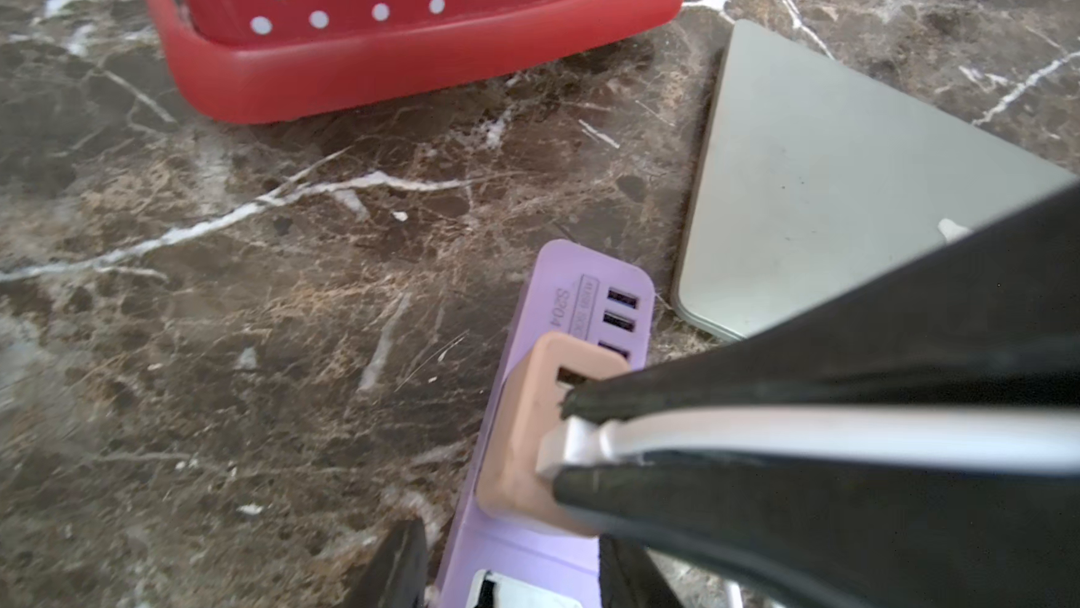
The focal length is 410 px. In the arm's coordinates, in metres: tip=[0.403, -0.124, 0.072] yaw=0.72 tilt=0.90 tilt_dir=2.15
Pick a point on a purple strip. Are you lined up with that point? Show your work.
Purple strip: pixel (552, 271)
Going straight down, the gripper lands at: (491, 533)
Error right in the image ≈ 0.021 m
Error up in the image ≈ 0.084 m
Image right, in the arm's axes = (cos(yaw), sin(yaw)) = (cos(0.72), sin(0.72)) = (0.752, 0.659)
Image up, in the arm's axes = (-sin(yaw), cos(yaw)) = (-0.659, 0.752)
Move = error right × image right + error up × image up = 0.021 × (0.752, 0.659) + 0.084 × (-0.659, 0.752) = (-0.040, 0.077) m
Goal = tip + move = (0.403, -0.124) + (-0.040, 0.077) = (0.363, -0.047) m
Distance to move = √((-0.040)² + 0.077²) = 0.087 m
Lined up (within 0.02 m)? 0.087 ≥ 0.02, so no
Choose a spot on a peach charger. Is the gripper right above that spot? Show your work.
Peach charger: pixel (514, 449)
Going straight down, the gripper lands at: (491, 533)
Error right in the image ≈ -0.002 m
Error up in the image ≈ 0.018 m
Image right, in the arm's axes = (cos(yaw), sin(yaw)) = (cos(0.72), sin(0.72)) = (0.752, 0.659)
Image up, in the arm's axes = (-sin(yaw), cos(yaw)) = (-0.659, 0.752)
Move = error right × image right + error up × image up = -0.002 × (0.752, 0.659) + 0.018 × (-0.659, 0.752) = (-0.013, 0.012) m
Goal = tip + move = (0.403, -0.124) + (-0.013, 0.012) = (0.390, -0.112) m
Distance to move = √((-0.013)² + 0.012²) = 0.018 m
Lined up (within 0.02 m)? 0.018 < 0.02, so yes
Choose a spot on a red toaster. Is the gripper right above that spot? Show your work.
Red toaster: pixel (422, 21)
Going straight down, the gripper lands at: (491, 533)
Error right in the image ≈ -0.035 m
Error up in the image ≈ 0.183 m
Image right, in the arm's axes = (cos(yaw), sin(yaw)) = (cos(0.72), sin(0.72)) = (0.752, 0.659)
Image up, in the arm's axes = (-sin(yaw), cos(yaw)) = (-0.659, 0.752)
Move = error right × image right + error up × image up = -0.035 × (0.752, 0.659) + 0.183 × (-0.659, 0.752) = (-0.147, 0.115) m
Goal = tip + move = (0.403, -0.124) + (-0.147, 0.115) = (0.256, -0.009) m
Distance to move = √((-0.147)² + 0.115²) = 0.187 m
Lined up (within 0.02 m)? 0.187 ≥ 0.02, so no
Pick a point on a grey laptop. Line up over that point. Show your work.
Grey laptop: pixel (819, 194)
Going straight down, the gripper lands at: (491, 533)
Error right in the image ≈ 0.179 m
Error up in the image ≈ 0.151 m
Image right, in the arm's axes = (cos(yaw), sin(yaw)) = (cos(0.72), sin(0.72)) = (0.752, 0.659)
Image up, in the arm's axes = (-sin(yaw), cos(yaw)) = (-0.659, 0.752)
Move = error right × image right + error up × image up = 0.179 × (0.752, 0.659) + 0.151 × (-0.659, 0.752) = (0.035, 0.232) m
Goal = tip + move = (0.403, -0.124) + (0.035, 0.232) = (0.438, 0.108) m
Distance to move = √(0.035² + 0.232²) = 0.235 m
Lined up to begin with (within 0.02 m)? 0.235 ≥ 0.02, so no
